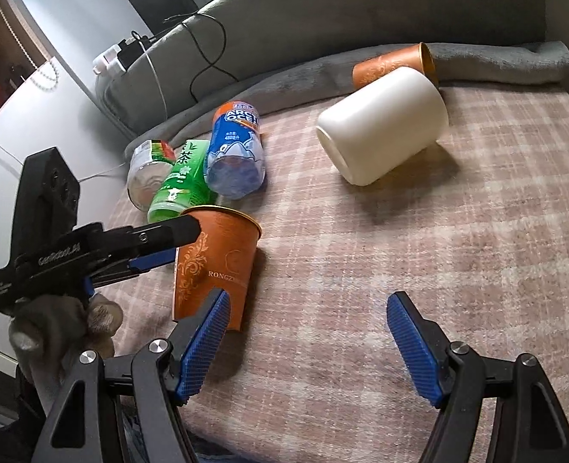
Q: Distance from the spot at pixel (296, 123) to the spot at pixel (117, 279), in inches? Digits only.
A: 10.8
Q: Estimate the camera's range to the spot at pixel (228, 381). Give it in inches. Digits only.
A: 7.0
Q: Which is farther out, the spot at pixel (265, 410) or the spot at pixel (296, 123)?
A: spot at pixel (296, 123)
